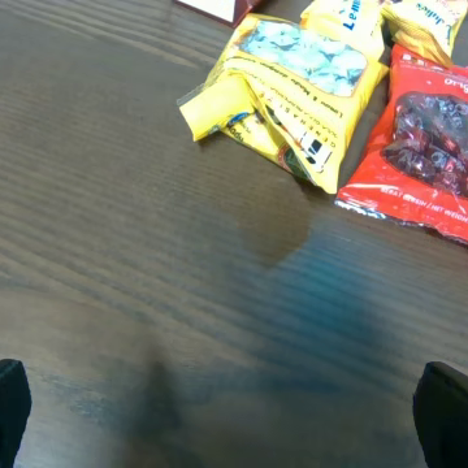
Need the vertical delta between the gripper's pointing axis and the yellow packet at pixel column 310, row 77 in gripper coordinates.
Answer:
Up by 4.6 cm
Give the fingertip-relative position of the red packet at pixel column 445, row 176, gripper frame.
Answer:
Right by 12.3 cm, up by 0.0 cm and forward by 14.8 cm
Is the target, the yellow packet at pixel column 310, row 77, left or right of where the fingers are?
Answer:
Right
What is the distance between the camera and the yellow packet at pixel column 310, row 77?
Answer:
About 24.9 cm
